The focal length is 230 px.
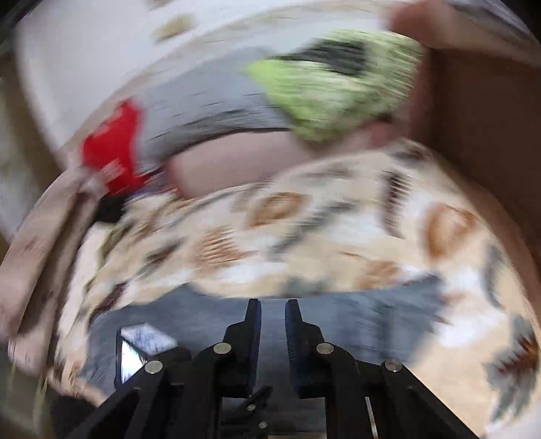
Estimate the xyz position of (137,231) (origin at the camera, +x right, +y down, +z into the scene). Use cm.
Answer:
(-43.6, 3.0, 64.7)

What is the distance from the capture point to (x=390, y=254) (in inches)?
12.44

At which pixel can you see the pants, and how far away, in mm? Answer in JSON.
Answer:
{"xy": [376, 309], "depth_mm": 246}

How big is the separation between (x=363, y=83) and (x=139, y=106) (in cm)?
86.2

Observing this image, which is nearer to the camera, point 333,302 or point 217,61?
point 333,302

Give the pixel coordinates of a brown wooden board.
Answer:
[492, 142]

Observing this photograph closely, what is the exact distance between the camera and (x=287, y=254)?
386 millimetres

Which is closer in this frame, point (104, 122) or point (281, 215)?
point (281, 215)

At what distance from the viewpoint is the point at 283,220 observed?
47.0 cm

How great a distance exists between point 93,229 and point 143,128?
0.429m

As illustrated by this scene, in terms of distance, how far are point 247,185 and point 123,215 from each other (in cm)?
59.0

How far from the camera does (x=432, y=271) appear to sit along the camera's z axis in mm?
263

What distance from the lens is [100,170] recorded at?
2.279ft

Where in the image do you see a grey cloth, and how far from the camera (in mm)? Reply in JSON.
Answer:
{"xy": [207, 108], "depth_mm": 638}

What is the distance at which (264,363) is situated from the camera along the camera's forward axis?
0.221 m

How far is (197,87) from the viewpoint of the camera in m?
0.661

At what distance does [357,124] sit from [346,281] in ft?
1.680

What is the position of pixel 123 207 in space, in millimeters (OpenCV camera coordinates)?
(-640, -69, 835)

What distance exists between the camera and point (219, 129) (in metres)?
0.671

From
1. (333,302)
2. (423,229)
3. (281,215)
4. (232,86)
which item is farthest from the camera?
(232,86)
